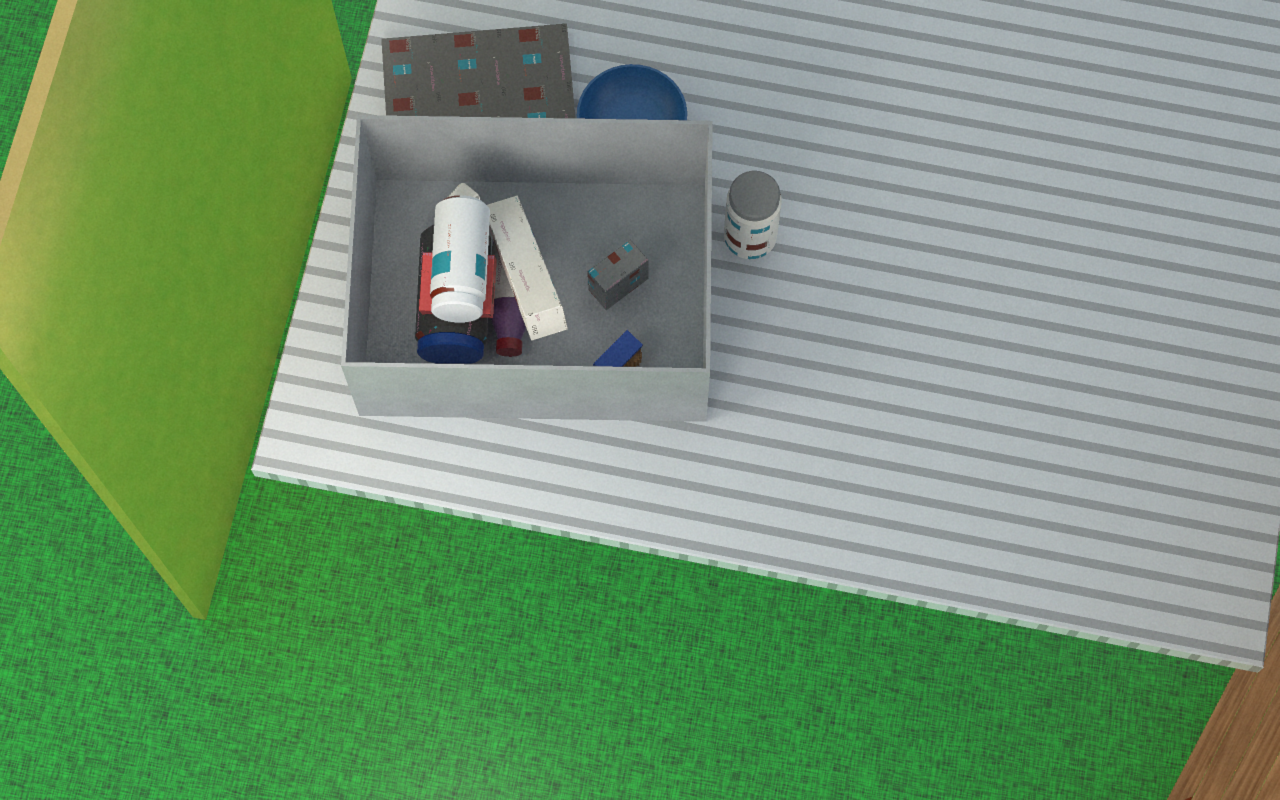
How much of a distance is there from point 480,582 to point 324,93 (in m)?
0.80

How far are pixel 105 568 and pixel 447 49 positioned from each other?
113.2 centimetres

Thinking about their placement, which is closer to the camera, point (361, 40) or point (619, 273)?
point (619, 273)

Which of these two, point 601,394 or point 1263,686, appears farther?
point 1263,686

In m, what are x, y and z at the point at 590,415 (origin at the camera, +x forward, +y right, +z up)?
(2.684, -0.057, -0.018)

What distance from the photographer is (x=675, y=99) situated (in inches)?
110.50

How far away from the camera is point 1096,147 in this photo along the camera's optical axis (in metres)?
2.81

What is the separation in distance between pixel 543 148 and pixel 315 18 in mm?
904

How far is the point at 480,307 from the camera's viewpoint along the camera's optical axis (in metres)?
2.59

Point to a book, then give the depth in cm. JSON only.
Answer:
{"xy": [480, 74], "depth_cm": 282.9}

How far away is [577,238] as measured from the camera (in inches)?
109.00

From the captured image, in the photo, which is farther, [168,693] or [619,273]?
[168,693]

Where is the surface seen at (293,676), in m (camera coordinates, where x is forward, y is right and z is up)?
(3.486, -0.515, -0.411)

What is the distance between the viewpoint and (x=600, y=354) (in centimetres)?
272.1

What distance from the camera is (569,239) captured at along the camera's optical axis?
108.99 inches

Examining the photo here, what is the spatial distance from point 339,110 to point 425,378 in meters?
1.29

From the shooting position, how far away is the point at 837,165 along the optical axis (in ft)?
9.19

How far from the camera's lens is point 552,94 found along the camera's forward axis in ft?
9.25

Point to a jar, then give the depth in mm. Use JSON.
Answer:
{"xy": [459, 258], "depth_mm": 2588}
